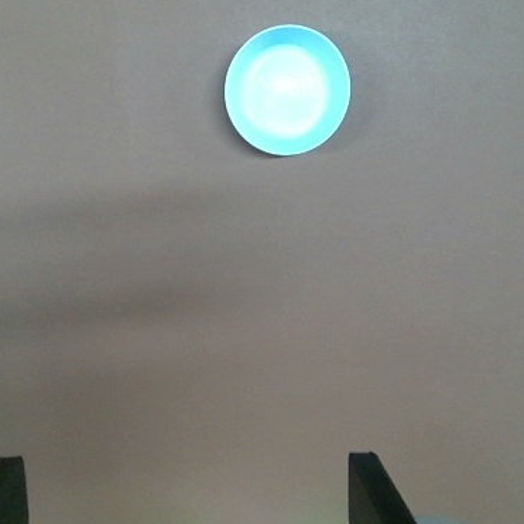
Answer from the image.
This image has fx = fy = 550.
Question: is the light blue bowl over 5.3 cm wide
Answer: yes

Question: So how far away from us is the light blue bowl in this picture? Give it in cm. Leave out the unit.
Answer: 55.1

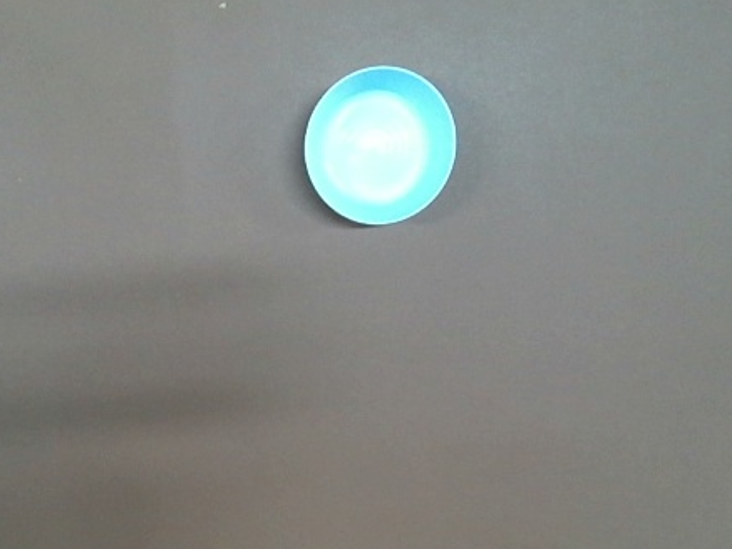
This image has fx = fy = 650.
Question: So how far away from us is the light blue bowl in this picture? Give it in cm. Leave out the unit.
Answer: 54.3

